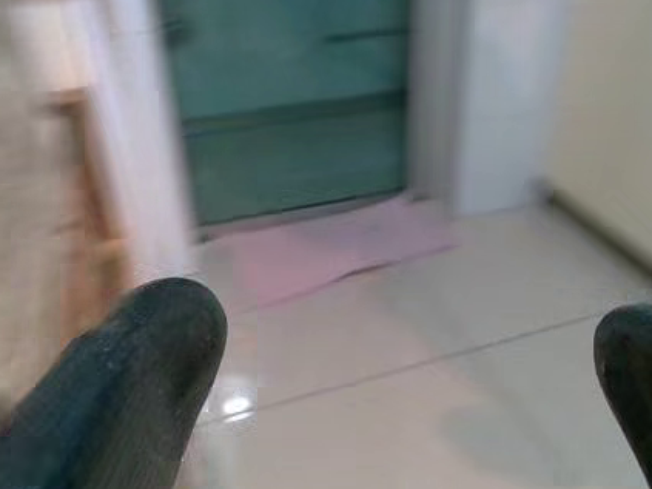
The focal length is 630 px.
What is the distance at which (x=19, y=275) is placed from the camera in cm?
32.5

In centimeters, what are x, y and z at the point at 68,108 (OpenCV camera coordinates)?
(-26.4, -13.9, 66.9)

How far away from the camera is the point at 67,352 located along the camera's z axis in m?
0.075

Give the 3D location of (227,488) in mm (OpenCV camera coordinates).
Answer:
(-145, 360, 929)

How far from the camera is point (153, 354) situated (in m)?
0.077

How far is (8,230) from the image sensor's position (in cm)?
32.7

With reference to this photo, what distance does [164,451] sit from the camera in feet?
0.265

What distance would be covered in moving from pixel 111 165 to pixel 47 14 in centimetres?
16.7

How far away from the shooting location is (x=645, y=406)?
0.278 ft

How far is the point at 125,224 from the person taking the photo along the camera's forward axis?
77.1 cm

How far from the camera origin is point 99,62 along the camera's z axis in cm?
69.1

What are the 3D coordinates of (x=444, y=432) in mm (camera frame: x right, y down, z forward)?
(189, 301, 992)

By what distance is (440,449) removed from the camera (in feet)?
3.162
